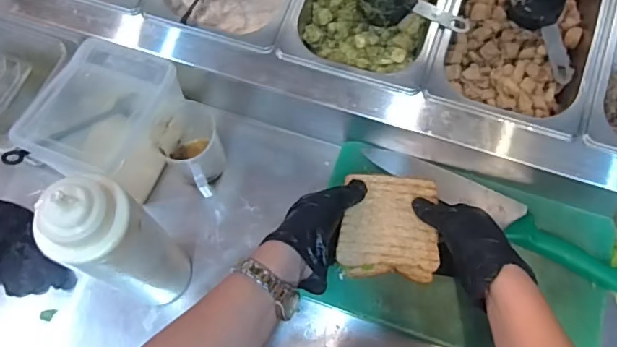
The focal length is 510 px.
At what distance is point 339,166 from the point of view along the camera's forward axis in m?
0.648

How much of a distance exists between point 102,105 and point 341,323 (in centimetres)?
41.2

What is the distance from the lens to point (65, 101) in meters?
0.614

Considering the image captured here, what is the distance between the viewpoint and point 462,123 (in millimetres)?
581

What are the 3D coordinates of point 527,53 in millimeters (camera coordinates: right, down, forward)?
(257, -141, 602)

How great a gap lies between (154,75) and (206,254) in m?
0.225

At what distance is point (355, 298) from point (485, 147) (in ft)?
0.736

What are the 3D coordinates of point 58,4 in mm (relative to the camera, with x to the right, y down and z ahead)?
(-313, -211, 642)

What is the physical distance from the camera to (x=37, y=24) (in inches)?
25.64

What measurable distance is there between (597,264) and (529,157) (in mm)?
137

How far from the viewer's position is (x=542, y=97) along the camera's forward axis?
1.949ft

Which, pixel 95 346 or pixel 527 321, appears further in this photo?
pixel 95 346

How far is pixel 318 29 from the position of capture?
25.34 inches

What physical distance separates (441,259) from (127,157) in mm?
362

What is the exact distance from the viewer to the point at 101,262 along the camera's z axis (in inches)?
16.81

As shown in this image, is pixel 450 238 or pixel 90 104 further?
pixel 90 104

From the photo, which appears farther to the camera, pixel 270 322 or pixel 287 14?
pixel 287 14

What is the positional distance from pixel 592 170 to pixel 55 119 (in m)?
0.610

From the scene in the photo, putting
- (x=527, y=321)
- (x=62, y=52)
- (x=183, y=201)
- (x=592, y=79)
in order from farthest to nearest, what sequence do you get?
(x=183, y=201) → (x=62, y=52) → (x=592, y=79) → (x=527, y=321)

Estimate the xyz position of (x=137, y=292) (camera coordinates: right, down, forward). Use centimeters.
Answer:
(-20.3, 14.1, 61.1)

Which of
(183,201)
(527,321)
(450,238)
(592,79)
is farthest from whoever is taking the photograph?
(183,201)

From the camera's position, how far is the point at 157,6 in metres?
0.629

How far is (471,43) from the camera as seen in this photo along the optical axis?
625 millimetres
